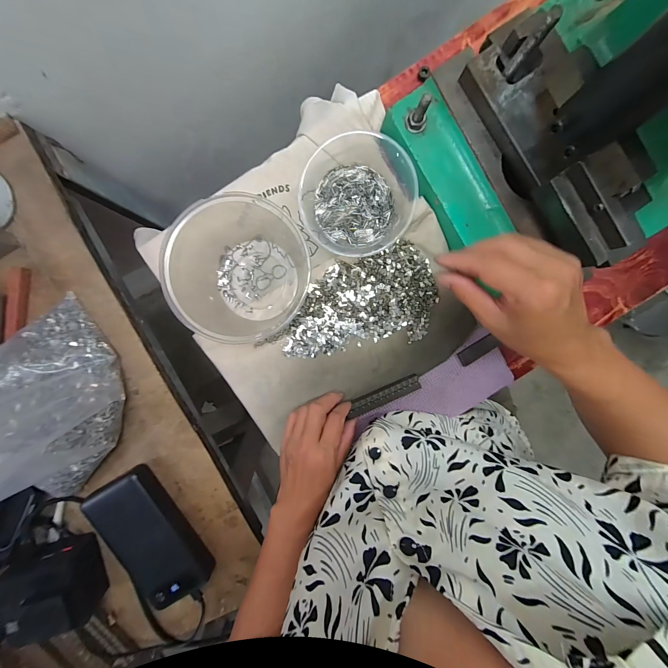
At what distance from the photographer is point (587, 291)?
14.18 inches

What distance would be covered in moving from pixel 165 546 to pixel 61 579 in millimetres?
98

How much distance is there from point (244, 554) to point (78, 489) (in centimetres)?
20.8

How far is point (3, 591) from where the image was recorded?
0.298m

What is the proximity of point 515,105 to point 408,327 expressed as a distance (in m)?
0.232

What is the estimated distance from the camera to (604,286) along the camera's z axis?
1.182 feet

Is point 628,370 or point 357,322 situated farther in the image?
point 357,322

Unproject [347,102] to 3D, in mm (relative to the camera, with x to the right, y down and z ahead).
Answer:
(16, -269, 328)

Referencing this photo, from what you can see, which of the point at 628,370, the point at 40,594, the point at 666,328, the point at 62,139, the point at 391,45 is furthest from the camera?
the point at 666,328

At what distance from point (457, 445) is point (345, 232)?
24.8 centimetres

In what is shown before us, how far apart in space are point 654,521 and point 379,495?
18.1cm

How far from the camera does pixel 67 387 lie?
0.942 ft

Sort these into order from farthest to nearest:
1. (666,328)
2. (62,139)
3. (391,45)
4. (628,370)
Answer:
(666,328) → (391,45) → (62,139) → (628,370)

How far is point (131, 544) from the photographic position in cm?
32.3

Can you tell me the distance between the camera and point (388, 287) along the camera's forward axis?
1.097 ft

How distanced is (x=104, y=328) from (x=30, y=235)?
0.412ft

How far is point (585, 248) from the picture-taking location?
24.6 cm

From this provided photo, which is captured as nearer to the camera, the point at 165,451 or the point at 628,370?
the point at 628,370

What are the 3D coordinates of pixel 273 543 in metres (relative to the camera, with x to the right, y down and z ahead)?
(-0.066, 0.226, 0.305)

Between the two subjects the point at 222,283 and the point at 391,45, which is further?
the point at 391,45

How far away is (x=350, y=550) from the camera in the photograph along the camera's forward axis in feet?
0.720

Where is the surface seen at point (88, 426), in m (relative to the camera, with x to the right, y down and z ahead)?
(-0.257, 0.096, 0.294)

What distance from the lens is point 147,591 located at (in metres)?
0.324
